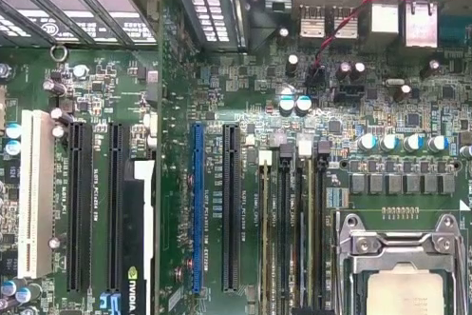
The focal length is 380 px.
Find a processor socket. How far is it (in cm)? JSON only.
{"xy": [404, 295], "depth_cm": 20.6}
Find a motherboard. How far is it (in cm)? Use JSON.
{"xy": [395, 90], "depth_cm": 21.7}
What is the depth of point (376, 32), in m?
0.191
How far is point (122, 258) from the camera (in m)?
0.139
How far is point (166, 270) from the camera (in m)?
0.146
